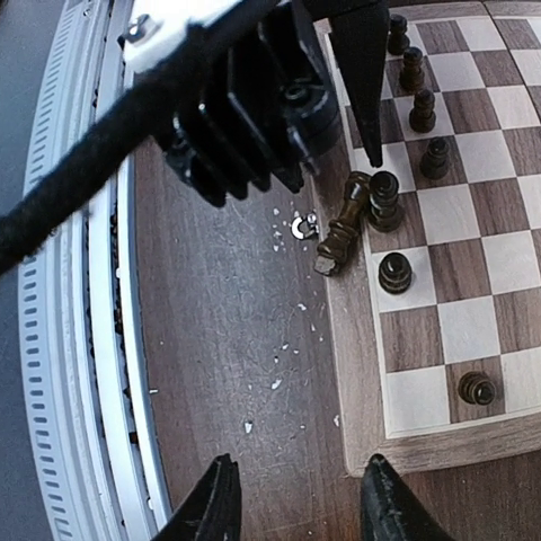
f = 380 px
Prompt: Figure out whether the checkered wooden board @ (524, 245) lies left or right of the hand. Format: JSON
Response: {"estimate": "right"}

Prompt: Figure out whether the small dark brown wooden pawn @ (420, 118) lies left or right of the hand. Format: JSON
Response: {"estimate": "right"}

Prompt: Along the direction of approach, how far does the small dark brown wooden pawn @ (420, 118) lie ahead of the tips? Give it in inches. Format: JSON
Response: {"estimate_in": 5.7}

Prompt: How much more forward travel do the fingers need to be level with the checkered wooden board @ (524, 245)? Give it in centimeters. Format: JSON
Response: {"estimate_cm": 10.4}

